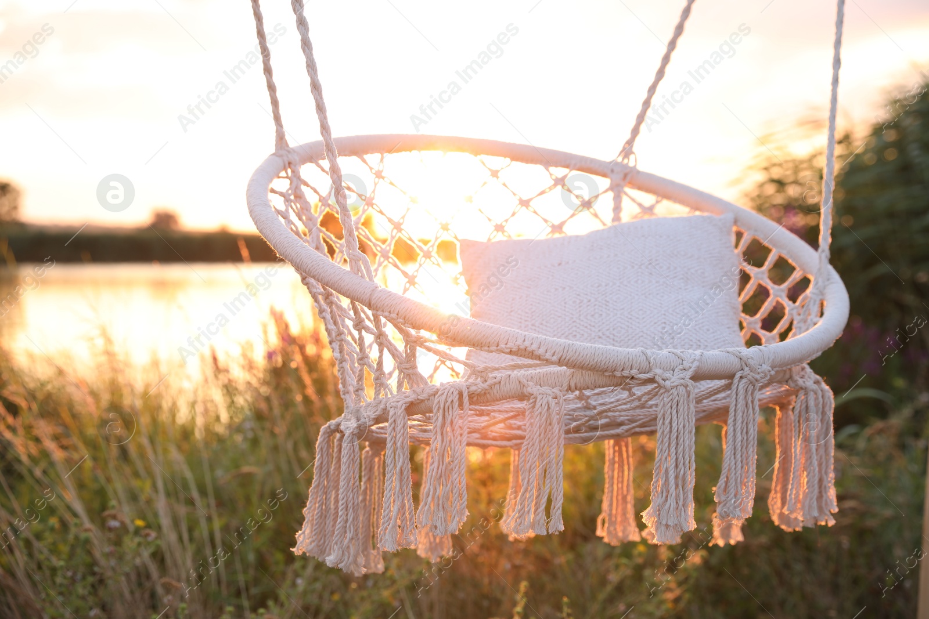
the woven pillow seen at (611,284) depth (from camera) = 1.4 m.
